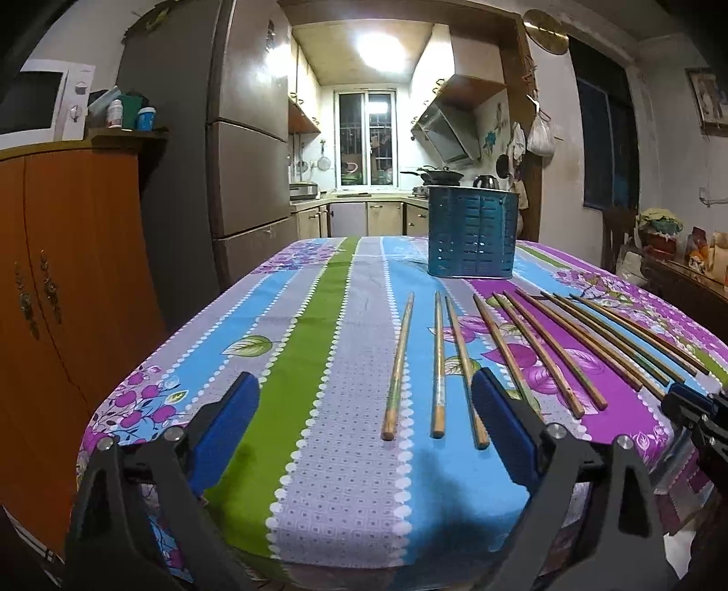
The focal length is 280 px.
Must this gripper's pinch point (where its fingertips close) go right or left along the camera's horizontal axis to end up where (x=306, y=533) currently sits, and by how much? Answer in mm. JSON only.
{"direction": "left", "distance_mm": 30}

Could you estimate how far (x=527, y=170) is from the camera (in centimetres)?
124.1

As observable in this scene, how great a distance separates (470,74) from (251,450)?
6.478 feet

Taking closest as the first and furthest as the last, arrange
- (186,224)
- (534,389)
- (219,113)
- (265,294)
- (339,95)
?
(534,389) < (265,294) < (219,113) < (186,224) < (339,95)

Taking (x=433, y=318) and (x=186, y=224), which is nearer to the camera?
(x=433, y=318)

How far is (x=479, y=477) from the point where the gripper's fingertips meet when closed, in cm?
9.8

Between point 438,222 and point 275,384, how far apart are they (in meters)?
0.296

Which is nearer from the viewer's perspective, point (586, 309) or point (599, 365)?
point (599, 365)

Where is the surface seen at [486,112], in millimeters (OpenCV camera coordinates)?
(939, -1460, 1645)

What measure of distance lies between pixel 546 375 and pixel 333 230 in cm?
298.5

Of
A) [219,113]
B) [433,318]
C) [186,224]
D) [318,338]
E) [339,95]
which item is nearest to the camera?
[318,338]

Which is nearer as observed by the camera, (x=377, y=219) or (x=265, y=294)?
(x=265, y=294)

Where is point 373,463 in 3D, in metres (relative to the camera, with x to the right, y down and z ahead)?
(0.005, 0.099, 0.150)

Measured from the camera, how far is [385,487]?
13.2cm

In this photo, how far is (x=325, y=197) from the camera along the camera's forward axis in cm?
306.2

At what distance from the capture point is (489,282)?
1.403 ft

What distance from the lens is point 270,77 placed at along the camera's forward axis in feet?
2.615

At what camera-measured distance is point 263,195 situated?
919 mm

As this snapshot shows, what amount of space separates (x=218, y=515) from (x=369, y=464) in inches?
3.87

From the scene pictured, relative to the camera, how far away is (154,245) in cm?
69.9

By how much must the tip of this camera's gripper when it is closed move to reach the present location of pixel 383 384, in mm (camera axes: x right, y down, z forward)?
(16, 35, 93)

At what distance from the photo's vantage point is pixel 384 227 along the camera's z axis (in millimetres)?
2978

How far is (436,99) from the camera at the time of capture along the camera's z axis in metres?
1.730

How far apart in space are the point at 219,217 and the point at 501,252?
69.4cm

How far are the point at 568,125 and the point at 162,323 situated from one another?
7.070ft

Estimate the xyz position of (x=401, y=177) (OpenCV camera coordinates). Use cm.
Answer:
(46.9, -156.2, 327.1)

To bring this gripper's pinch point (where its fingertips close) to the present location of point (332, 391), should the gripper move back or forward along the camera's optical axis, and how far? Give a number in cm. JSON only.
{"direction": "forward", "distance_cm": 8.6}
